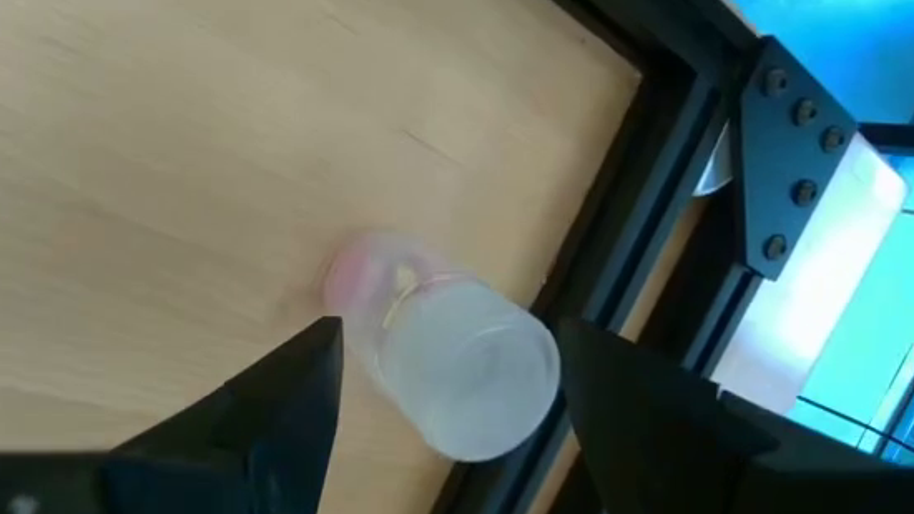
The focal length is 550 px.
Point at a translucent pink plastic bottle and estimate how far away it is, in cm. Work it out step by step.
Pixel: (457, 353)
Edges: (396, 402), (478, 279)
Apparent span = √((478 − 396)² + (402 − 279)²) = 148 px
True span ≈ 3.0 cm
Distance from the camera = focal length × true span / apparent span = 550 × 3.0 / 148 = 11.1 cm
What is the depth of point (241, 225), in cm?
13.4
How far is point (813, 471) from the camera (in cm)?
5.1
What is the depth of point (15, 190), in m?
0.113
